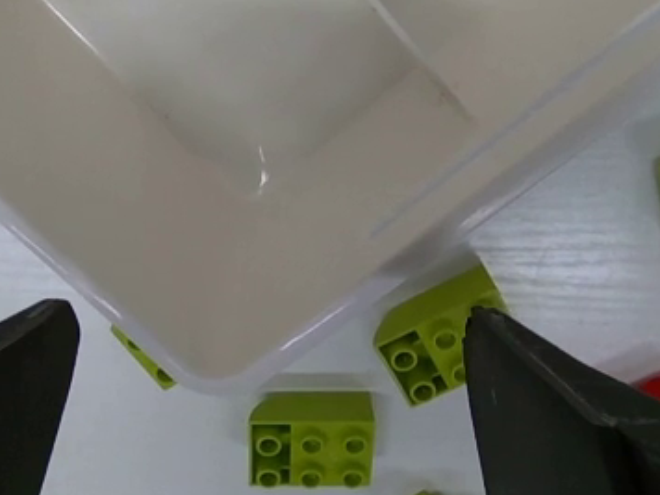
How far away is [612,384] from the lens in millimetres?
103

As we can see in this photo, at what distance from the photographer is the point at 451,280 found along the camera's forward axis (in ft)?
0.877

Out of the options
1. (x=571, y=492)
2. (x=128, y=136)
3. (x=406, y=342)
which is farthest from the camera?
(x=406, y=342)

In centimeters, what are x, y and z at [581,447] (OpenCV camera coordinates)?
(3.0, 2.4, 8.9)

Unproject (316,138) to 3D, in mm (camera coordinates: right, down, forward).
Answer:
(-5, -36, 241)

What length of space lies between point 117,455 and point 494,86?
0.209 meters

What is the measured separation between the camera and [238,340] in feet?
0.589

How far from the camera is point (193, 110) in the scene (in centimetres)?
23.5

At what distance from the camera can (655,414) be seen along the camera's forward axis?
0.301ft

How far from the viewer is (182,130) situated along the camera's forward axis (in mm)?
237

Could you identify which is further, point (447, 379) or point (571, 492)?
point (447, 379)

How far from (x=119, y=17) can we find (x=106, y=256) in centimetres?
9.1

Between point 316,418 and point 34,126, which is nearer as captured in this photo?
point 34,126

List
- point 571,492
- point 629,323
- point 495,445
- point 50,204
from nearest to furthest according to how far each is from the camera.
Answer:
point 571,492 < point 495,445 < point 50,204 < point 629,323

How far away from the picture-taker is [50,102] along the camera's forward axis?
189 mm

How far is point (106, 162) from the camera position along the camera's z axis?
19.3 centimetres

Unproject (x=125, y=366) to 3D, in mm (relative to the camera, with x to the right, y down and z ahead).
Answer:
(-78, 45, 275)

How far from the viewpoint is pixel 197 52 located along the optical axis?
0.227 metres

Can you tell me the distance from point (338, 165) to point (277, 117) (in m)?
0.029

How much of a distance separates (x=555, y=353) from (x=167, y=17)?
0.162 metres

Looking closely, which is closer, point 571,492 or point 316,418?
point 571,492

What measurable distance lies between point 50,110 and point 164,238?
0.044 m

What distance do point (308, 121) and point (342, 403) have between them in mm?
110
